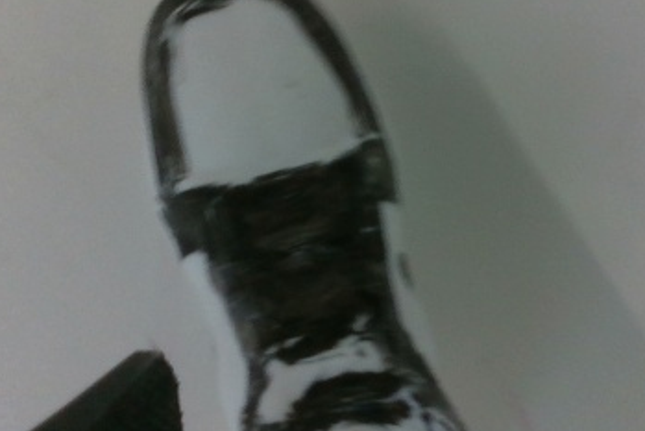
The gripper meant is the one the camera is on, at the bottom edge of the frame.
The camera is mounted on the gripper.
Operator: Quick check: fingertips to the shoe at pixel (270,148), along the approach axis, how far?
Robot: 65 mm.
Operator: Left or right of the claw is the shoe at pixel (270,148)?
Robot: Hmm, left.
